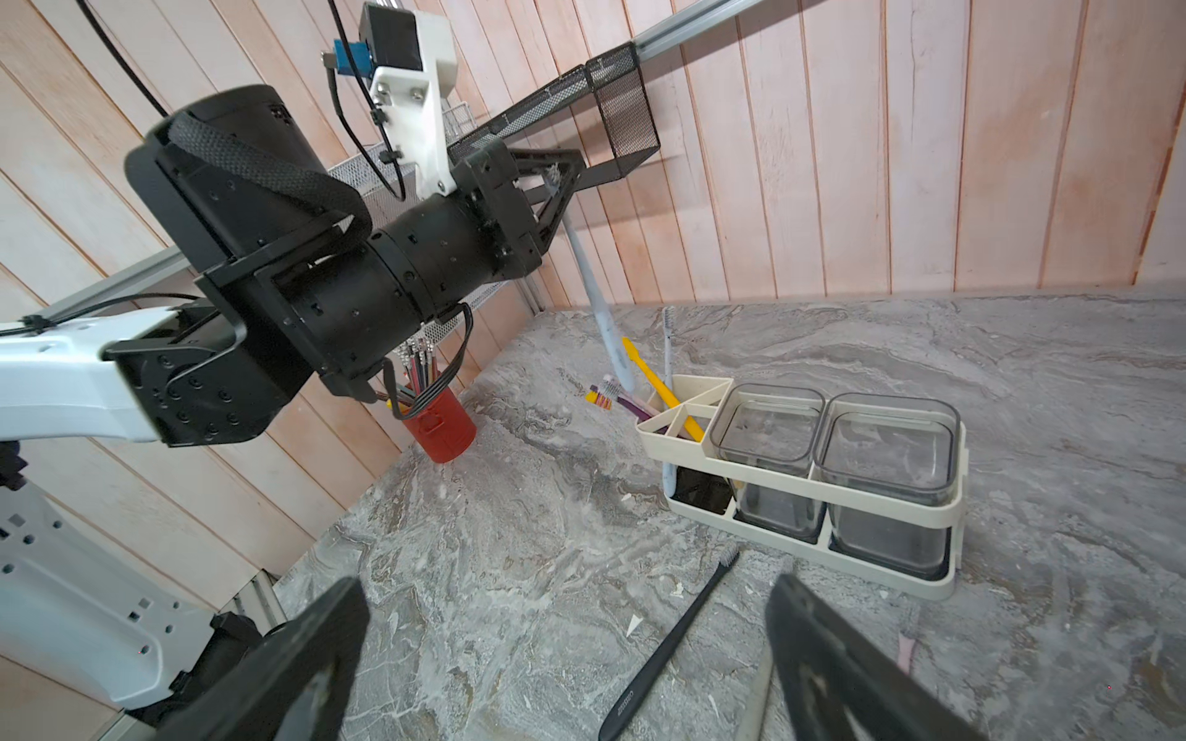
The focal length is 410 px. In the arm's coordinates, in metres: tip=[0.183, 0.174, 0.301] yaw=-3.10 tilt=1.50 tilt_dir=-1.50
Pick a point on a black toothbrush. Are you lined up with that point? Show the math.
Black toothbrush: at (640, 685)
Going straight down, the gripper lands: below the picture
Error right in the picture ≈ -0.072 m
Error up in the picture ≈ 0.110 m
Picture right, in the arm's axes = (cos(yaw), sin(yaw)) = (cos(-3.10), sin(-3.10)) = (-0.999, -0.042)
Picture up, in the arm's axes = (-sin(yaw), cos(yaw)) = (0.042, -0.999)
Move = error right × picture right + error up × picture up = -0.072 × (-0.999, -0.042) + 0.110 × (0.042, -0.999) = (0.077, -0.107) m
Goal = tip + move = (0.183, 0.174) + (0.077, -0.107) = (0.260, 0.067) m
Distance to move = √(0.077² + (-0.107)²) = 0.132 m
Lined up (within 0.02 m)? 0.132 ≥ 0.02, so no
